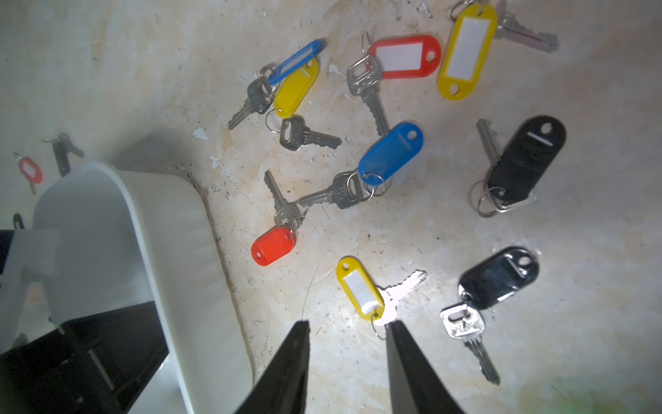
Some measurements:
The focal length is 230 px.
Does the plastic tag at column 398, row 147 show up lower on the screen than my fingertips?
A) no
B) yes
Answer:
A
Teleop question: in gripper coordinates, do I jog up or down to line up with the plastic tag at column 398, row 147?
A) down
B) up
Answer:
B
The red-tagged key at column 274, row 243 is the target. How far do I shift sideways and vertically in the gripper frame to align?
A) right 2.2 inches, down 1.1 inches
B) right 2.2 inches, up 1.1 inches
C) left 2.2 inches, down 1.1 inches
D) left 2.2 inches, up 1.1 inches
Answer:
C
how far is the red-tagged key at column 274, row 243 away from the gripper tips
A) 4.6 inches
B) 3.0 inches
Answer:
A
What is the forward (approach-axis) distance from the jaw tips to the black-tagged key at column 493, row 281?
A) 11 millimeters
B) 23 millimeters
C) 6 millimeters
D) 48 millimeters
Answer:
D
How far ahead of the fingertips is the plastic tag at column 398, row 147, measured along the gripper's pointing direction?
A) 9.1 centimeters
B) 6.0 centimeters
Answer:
A
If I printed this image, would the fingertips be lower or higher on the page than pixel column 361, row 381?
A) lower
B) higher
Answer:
B
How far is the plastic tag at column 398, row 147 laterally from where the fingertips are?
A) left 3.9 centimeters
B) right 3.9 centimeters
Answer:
B
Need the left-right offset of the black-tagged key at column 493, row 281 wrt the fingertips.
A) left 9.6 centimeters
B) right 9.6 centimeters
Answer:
B
